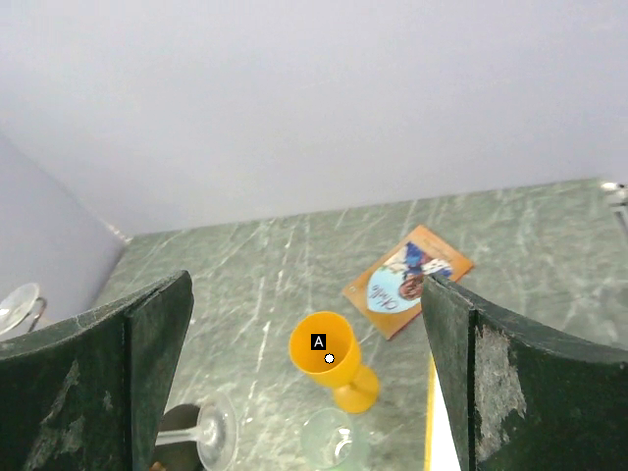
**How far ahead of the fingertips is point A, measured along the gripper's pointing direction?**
Approximately 0.126 m.

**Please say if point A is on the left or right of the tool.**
Right.

